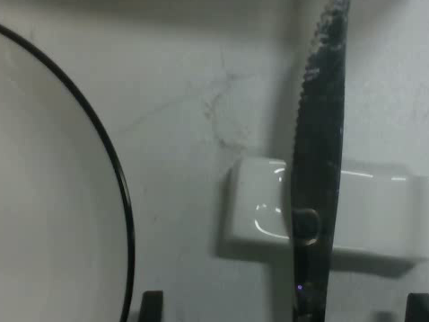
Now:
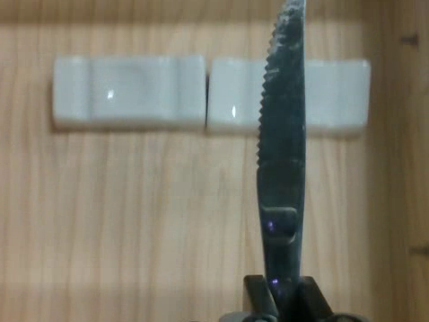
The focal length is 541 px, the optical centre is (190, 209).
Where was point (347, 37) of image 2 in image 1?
out of view
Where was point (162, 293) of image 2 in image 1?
out of view
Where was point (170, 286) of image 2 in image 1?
out of view
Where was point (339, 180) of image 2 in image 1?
out of view
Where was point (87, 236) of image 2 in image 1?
out of view
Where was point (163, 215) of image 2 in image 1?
out of view
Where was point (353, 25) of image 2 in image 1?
out of view
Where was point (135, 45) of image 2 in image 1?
out of view
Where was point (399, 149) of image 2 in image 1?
out of view
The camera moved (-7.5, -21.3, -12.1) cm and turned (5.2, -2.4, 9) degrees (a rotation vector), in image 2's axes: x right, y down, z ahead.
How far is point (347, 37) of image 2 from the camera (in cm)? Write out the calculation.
In image 1: out of view, so can't triangulate
Estimated depth ≈ 39.2 cm
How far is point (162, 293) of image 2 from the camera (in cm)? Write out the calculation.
In image 1: out of view, so can't triangulate
Estimated depth ≈ 36.3 cm
